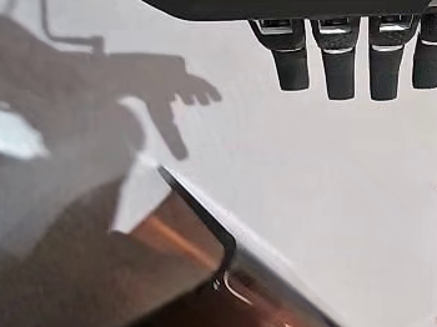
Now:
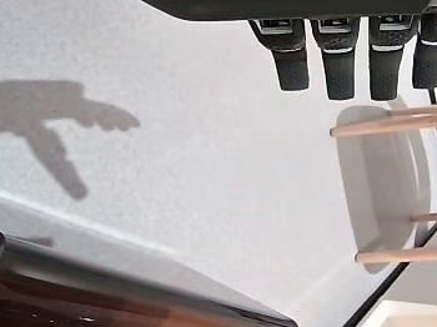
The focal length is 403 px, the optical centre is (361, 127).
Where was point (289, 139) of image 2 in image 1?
[400, 187]
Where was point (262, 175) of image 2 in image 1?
[371, 215]
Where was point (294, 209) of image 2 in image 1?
[391, 254]
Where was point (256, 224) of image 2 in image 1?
[356, 259]
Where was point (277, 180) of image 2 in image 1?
[383, 223]
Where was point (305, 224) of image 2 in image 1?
[398, 271]
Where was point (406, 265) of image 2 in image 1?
out of view
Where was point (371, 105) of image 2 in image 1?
out of view
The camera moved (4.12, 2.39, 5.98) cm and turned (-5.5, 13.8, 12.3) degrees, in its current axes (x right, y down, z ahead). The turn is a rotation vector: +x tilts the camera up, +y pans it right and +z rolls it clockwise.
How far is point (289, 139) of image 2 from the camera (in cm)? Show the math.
In image 1: (400, 187)
Lens distortion: small
Without the rotation = (400, 187) rotated by (5.5, -13.8, -12.3) degrees = (311, 149)
Shift in x = 311 - 289 = 22 px
Pixels from centre = 311 - 361 = -50 px
Depth = (focal length · move right - pixels from centre · move ahead) / shift = (403 · 4.12 - (-50) · 5.98) / 22 = (1660.36 - (-299)) / 22 = 1959.36 / 22 = 89.1 cm
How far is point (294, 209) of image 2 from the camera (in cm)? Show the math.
In image 1: (391, 254)
Lens distortion: small
Without the rotation = (391, 254) rotated by (5.5, -13.8, -12.3) degrees = (316, 214)
Shift in x = 316 - 294 = 22 px
Pixels from centre = 316 - 361 = -45 px
Depth = (focal length · move right - pixels from centre · move ahead) / shift = (403 · 4.12 - (-45) · 5.98) / 22 = (1660.36 - (-269.1)) / 22 = 1929.46 / 22 = 87.7 cm
